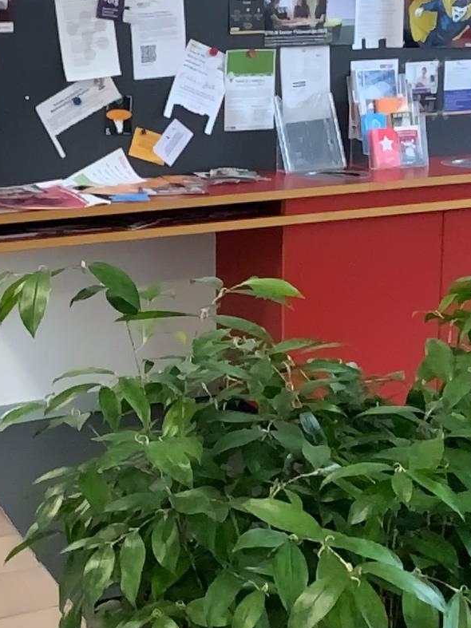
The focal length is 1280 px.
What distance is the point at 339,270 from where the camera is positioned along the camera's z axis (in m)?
4.65

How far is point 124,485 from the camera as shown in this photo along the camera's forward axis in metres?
1.88

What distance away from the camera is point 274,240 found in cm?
458

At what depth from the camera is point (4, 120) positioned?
4.44 meters

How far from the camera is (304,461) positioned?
1935mm

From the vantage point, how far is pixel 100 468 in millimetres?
1889

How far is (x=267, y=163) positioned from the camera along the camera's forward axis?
15.8 feet
